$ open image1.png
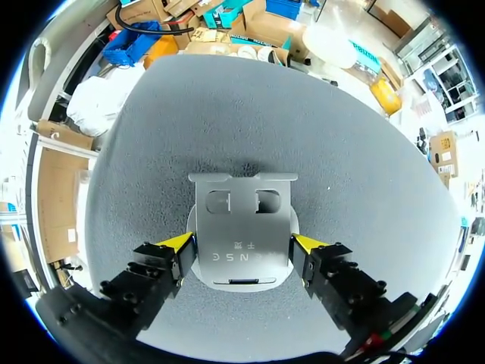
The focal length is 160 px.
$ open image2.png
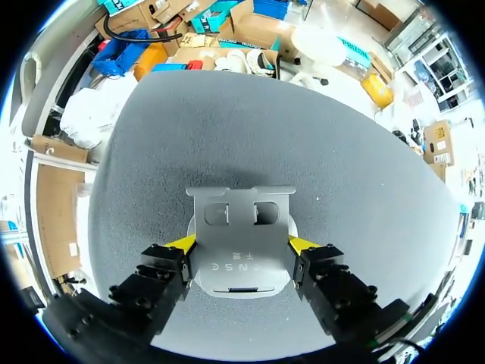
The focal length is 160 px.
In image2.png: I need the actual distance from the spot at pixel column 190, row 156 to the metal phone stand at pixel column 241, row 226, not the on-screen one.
6.6 cm

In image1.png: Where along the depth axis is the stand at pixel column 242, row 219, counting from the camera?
9.4 cm

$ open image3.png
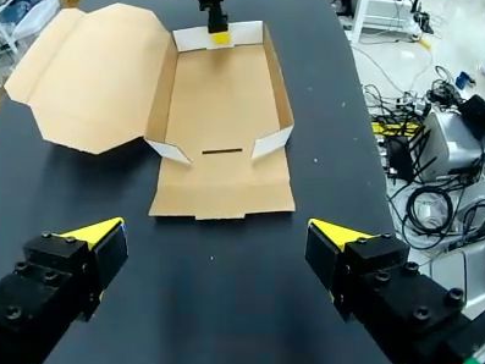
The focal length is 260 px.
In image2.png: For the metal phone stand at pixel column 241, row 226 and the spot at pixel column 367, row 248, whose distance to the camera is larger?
the spot at pixel column 367, row 248

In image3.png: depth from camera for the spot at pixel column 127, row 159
28.1 cm

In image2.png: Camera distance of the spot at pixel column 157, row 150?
11.8 cm

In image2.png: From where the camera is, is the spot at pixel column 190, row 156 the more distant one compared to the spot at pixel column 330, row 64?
no

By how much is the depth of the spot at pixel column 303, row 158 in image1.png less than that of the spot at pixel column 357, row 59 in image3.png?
124.2 cm

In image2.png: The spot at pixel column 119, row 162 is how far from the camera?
11.5 cm

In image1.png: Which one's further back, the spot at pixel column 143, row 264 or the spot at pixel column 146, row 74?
the spot at pixel column 146, row 74

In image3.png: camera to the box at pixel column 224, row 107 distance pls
30.1 cm

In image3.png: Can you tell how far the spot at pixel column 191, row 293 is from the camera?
22.2 cm

